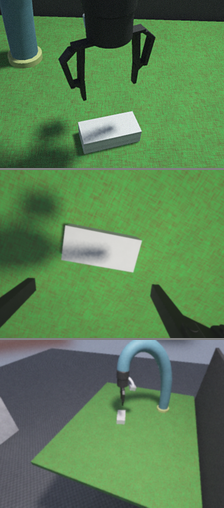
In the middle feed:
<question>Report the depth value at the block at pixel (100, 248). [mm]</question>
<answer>198</answer>
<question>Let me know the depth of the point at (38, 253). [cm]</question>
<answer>22.9</answer>
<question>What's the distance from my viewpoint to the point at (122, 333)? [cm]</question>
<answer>29.8</answer>
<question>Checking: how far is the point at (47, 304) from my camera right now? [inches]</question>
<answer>10.4</answer>
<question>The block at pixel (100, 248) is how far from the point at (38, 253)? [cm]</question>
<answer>11.9</answer>
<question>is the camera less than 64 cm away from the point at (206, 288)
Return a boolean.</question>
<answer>true</answer>
